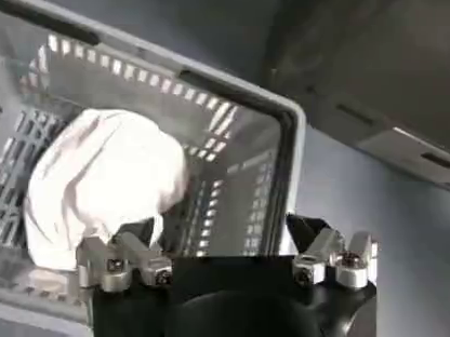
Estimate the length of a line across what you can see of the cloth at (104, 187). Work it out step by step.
Physical size ~ 26.3 cm
Edges: (56, 269), (146, 118)
Apparent size = sqrt((146 - 56)**2 + (269 - 118)**2) = 176 px
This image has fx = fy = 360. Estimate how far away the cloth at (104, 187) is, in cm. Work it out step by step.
Distance from the camera = focal length * physical size / apparent size = 360 * 26.3 / 176 = 53.8 cm
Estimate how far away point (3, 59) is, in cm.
51.0
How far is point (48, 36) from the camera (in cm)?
45.7
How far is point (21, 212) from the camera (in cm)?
56.3
